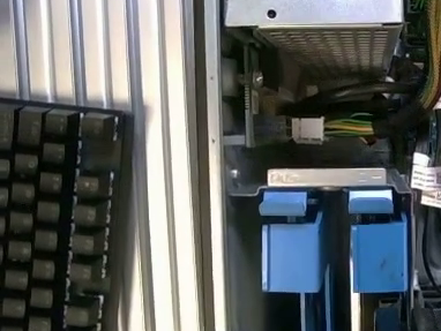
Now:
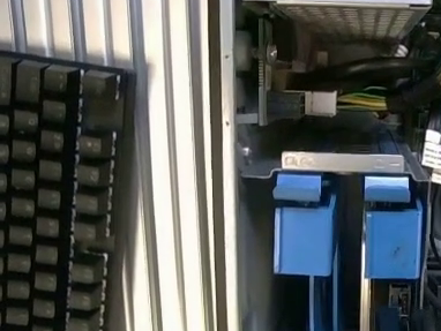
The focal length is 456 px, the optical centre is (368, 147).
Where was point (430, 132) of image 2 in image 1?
[417, 154]
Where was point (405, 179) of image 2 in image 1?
[388, 191]
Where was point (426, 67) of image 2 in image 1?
[409, 91]
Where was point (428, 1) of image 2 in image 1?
[400, 20]
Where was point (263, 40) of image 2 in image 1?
[249, 67]
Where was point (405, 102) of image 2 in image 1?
[391, 125]
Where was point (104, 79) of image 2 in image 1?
[102, 119]
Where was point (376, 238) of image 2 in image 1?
[363, 251]
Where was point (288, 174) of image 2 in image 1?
[274, 192]
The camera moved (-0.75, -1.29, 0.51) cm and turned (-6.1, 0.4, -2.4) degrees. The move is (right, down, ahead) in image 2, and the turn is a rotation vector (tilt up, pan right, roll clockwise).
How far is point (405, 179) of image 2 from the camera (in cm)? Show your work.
Same point in image 1: (388, 191)
Lens distortion: small
Corrected for the turn = (388, 191) rotated by (6.1, -0.4, 2.4) degrees = (384, 143)
Parallax in y = 143 - 179 = -36 px
Pixels from centre = 143 - 147 = -4 px
Depth = (focal length * move down - pixels from centre * move ahead) / parallax = (456 * (-1.29) - (-4) * 0.51) / (-36) = (-588.24 - (-2.04)) / (-36) = -586.2 / (-36) = 16.3 cm
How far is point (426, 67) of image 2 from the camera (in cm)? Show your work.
Same point in image 1: (409, 91)
Lens distortion: small
Corrected for the turn = (409, 91) rotated by (6.1, -0.4, 2.4) degrees = (410, 43)
Parallax in y = 43 - 67 = -24 px
Pixels from centre = 43 - 147 = -104 px
Depth = (focal length * move down - pixels from centre * move ahead) / parallax = (456 * (-1.29) - (-104) * 0.51) / (-24) = (-588.24 - (-53.04)) / (-24) = -535.2 / (-24) = 22.3 cm
